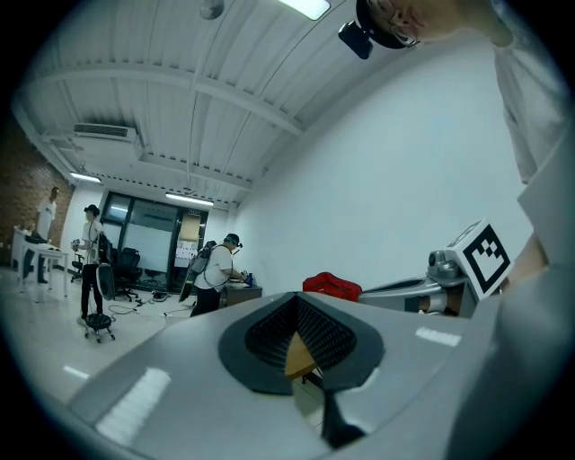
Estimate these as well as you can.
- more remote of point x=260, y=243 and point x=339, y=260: Point x=260, y=243.
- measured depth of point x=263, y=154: 2.23 m.
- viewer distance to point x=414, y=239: 0.55 m.
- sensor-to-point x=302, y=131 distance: 1.51 m.
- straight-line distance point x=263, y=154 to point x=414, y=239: 2.44 m.
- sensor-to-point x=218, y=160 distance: 2.27 m.
